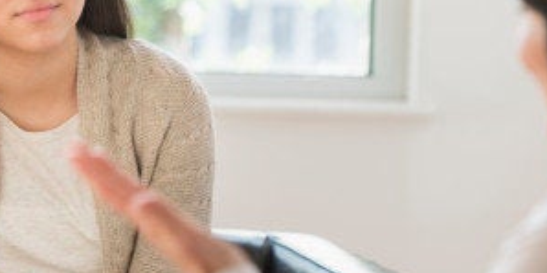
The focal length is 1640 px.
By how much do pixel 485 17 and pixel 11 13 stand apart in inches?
57.9

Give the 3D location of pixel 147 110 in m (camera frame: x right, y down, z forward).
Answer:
(-0.19, -0.04, 2.43)

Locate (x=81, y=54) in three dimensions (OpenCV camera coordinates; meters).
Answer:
(-0.29, -0.12, 2.46)

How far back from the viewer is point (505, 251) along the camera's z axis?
1144 mm

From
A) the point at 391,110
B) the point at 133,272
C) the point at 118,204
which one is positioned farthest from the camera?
the point at 391,110

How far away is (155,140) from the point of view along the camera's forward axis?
2410mm

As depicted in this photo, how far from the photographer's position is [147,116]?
2.42 metres

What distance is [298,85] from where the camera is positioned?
3687 millimetres

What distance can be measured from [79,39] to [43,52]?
0.28 ft

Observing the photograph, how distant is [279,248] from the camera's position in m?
2.62

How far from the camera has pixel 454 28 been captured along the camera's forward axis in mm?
3575

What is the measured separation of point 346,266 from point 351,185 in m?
1.20

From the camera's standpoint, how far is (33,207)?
94.5 inches

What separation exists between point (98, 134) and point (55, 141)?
2.8 inches

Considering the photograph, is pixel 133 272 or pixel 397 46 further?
pixel 397 46

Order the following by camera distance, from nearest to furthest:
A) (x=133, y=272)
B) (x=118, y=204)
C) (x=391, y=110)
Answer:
(x=118, y=204) < (x=133, y=272) < (x=391, y=110)

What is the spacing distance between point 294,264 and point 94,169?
1290mm

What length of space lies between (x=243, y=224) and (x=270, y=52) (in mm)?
415

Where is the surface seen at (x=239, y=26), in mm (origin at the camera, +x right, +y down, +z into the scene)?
(-76, -247, 3687)

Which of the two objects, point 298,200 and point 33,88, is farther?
point 298,200

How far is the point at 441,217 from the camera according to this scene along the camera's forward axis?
3.63m

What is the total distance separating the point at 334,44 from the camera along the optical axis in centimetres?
372
